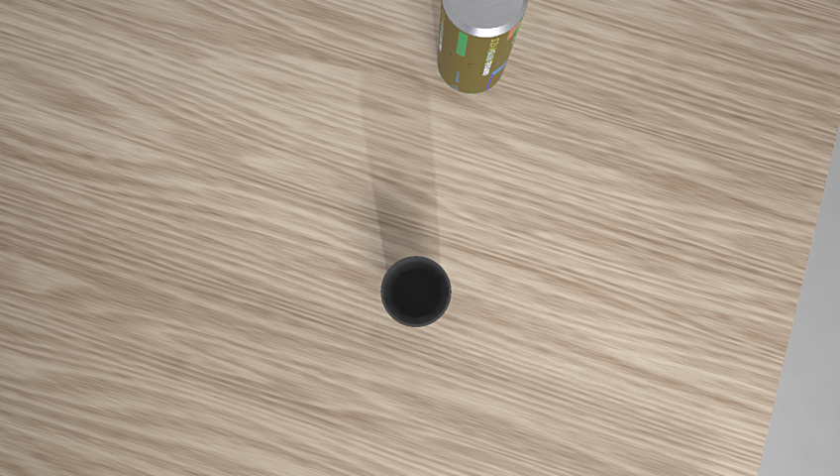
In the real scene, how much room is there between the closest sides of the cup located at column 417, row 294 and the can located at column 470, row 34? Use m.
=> 0.17
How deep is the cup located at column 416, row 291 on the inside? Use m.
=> 0.07
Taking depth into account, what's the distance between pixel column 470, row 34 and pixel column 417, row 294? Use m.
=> 0.23
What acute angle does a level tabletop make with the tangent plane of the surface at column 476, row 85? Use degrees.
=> 90
